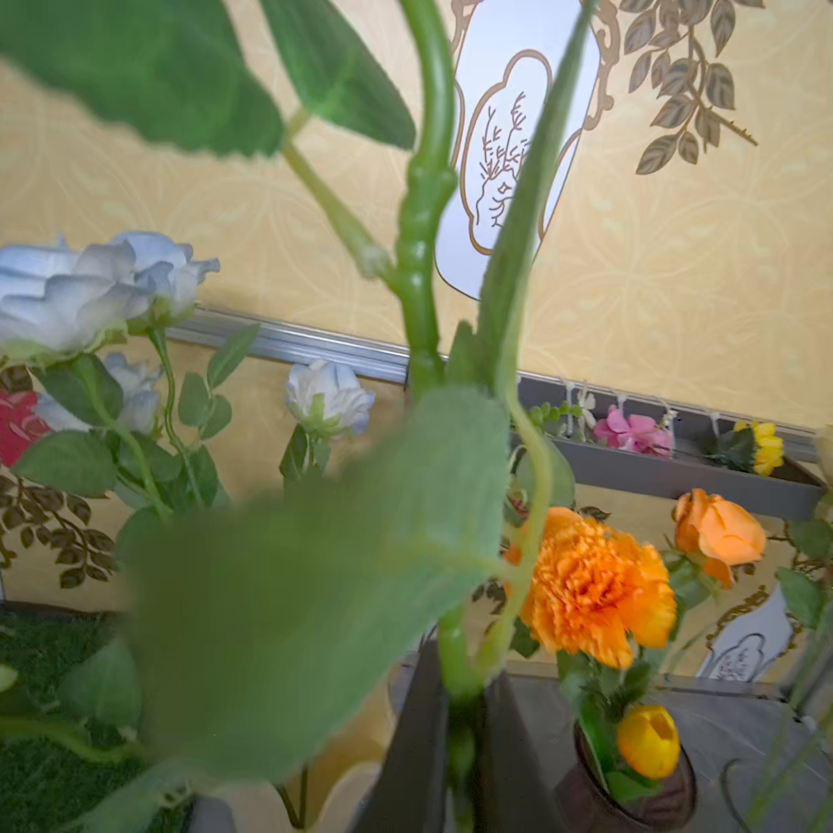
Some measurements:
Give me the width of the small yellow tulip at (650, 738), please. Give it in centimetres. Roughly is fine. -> About 4 centimetres
